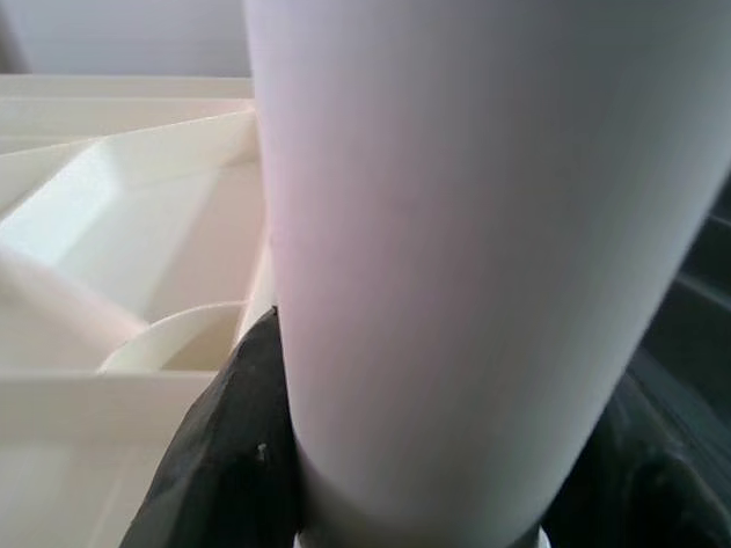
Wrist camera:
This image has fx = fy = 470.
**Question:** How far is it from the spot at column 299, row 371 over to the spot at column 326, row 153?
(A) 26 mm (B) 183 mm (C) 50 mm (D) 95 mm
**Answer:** (A)

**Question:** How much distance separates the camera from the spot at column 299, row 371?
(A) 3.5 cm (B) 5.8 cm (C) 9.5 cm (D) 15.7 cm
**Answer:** (B)

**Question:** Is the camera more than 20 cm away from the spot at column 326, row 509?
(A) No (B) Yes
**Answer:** (A)

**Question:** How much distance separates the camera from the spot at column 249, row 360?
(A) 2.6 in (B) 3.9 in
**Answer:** (A)

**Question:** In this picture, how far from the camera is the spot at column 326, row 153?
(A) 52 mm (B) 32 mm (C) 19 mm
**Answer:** (A)

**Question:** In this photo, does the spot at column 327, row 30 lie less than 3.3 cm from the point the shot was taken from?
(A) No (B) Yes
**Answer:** (A)

